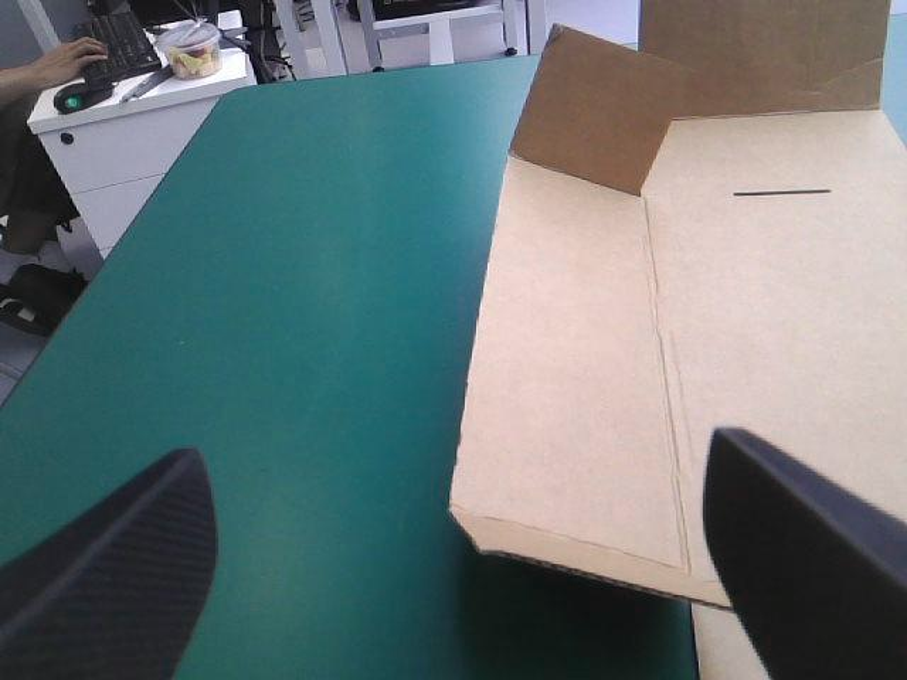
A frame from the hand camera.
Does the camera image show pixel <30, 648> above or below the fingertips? below
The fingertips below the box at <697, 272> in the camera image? yes
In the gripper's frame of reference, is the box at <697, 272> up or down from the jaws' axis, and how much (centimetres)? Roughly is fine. 6 cm down
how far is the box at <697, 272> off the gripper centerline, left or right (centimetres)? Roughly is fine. 15 cm to the right
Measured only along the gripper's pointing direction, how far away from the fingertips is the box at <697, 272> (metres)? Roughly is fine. 0.30 m
